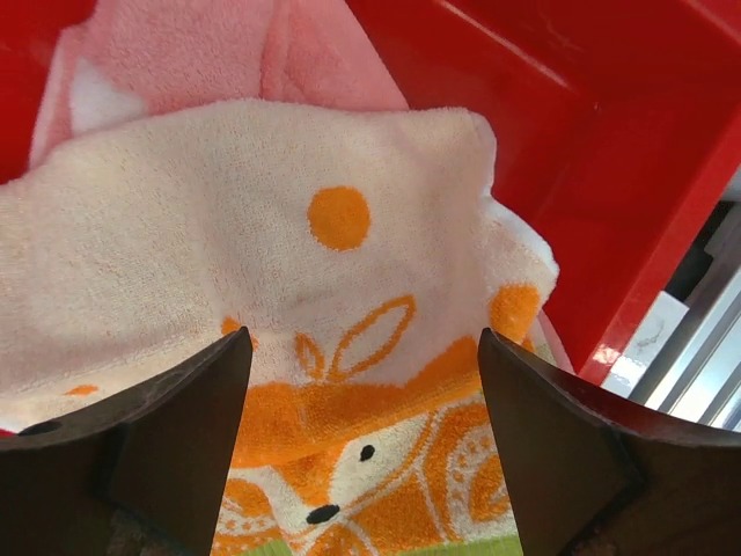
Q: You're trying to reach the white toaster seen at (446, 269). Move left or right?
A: I'd need a view that shows the white toaster, and this one doesn't.
